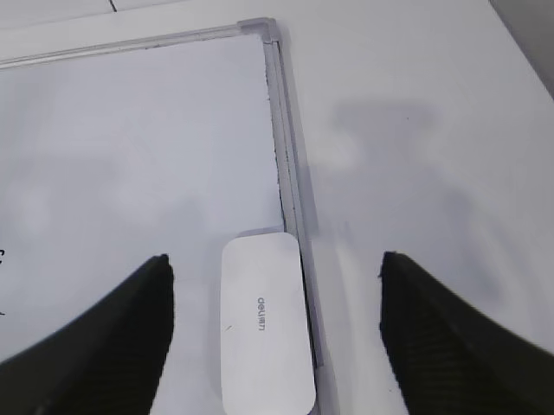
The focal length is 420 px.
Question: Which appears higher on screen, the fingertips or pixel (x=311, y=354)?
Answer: the fingertips

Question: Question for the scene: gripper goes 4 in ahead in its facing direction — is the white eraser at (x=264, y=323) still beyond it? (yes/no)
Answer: yes

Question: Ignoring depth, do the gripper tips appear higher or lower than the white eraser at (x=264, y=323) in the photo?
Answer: higher

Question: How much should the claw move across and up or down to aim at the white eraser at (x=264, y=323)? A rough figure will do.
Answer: 0 in left, then 5 in down

